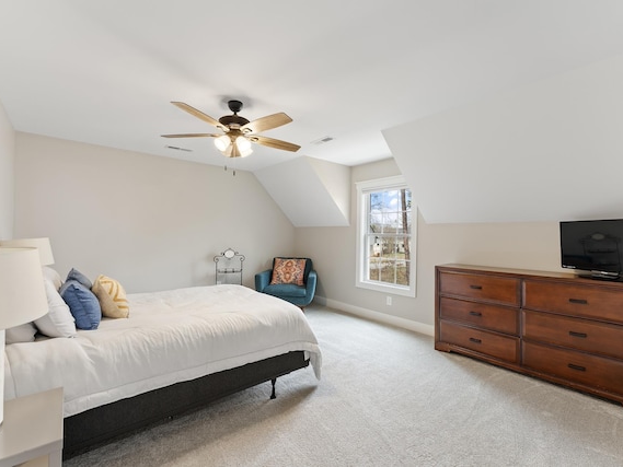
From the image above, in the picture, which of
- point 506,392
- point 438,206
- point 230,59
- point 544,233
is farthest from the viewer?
point 438,206

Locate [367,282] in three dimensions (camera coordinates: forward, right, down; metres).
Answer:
(4.85, 0.88, 0.77)

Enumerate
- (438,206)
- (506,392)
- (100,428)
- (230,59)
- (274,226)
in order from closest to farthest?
1. (100,428)
2. (230,59)
3. (506,392)
4. (438,206)
5. (274,226)

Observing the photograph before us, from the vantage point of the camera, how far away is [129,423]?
1.81m

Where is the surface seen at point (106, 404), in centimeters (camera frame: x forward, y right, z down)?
(172, -115, 96)

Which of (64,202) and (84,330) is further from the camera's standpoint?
(64,202)

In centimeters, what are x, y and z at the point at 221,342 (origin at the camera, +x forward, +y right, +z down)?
(215, -63, 77)

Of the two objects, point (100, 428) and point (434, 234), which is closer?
point (100, 428)

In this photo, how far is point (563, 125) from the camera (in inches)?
95.6

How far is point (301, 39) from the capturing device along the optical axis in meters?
1.83

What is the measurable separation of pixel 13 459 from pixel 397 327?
13.0 ft

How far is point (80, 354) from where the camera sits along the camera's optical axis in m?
1.68

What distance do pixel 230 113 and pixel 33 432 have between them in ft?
8.57

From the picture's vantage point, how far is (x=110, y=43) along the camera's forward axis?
6.16ft

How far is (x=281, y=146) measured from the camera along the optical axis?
2826 millimetres

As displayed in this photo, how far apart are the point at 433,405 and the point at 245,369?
1.46 m

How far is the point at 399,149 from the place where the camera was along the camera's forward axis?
3433 millimetres

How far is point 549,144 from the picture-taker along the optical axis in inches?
102

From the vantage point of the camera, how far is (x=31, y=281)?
3.40ft

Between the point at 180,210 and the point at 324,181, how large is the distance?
2.24 meters

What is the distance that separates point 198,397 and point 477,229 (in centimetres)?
333

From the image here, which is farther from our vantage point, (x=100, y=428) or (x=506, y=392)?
(x=506, y=392)

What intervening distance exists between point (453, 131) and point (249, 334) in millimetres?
2575
